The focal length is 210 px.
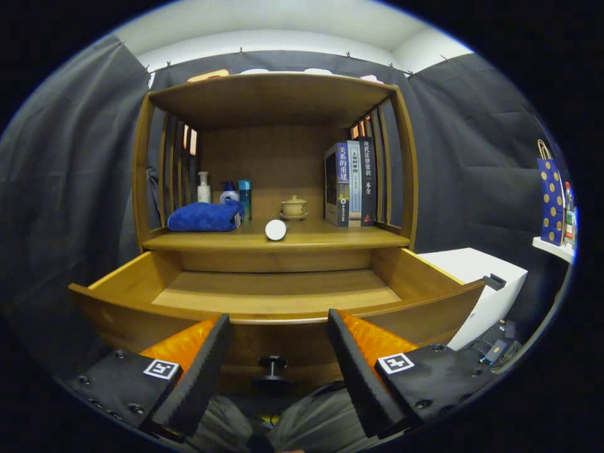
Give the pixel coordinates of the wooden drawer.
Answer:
(121, 283)

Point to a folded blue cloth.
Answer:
(203, 216)

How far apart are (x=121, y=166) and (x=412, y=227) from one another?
47.93 inches

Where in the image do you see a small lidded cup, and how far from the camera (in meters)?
(293, 206), 0.587 meters

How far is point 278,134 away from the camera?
2.122ft

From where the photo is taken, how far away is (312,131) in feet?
2.128

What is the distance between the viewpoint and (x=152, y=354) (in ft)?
0.209

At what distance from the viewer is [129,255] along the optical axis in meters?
0.762

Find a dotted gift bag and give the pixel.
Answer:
[551,202]

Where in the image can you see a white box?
[500, 301]

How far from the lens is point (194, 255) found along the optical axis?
455 millimetres

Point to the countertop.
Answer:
(334, 238)

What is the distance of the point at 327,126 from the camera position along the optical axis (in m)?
0.648

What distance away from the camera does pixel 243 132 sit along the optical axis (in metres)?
0.639

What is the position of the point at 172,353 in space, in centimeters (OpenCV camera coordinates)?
(-6.5, 7.6, 7.0)

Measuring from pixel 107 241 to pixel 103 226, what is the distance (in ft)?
0.286

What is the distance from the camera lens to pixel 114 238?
677 millimetres

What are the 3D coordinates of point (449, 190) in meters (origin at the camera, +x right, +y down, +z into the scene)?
(0.746, -0.209, 0.823)
